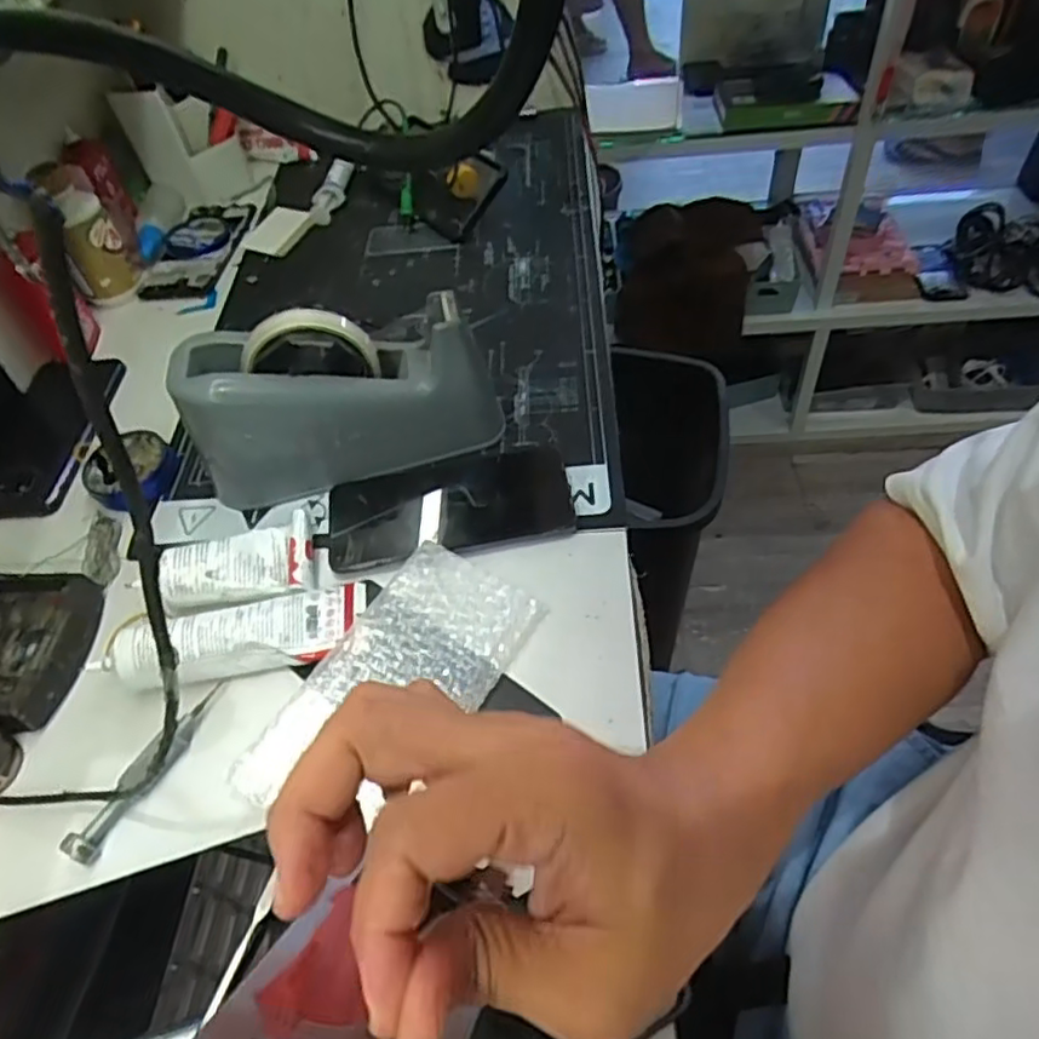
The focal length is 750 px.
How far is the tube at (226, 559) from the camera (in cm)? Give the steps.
Endpoints: (158, 581), (311, 546)
Real size ~ 9.9 cm
Size in pixels = sqrt((311 - 158)**2 + (581 - 546)**2) = 157 px
Distance from the camera = focal length * real size / size in pixels = 750 * 9.9 / 157 = 47.3 cm
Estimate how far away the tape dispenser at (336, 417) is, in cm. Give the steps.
Endpoints: (187, 432), (480, 351)
Real size ~ 20.3 cm
Size in pixels = sqrt((480 - 187)**2 + (432 - 351)**2) = 304 px
Distance from the camera = focal length * real size / size in pixels = 750 * 20.3 / 304 = 50.1 cm
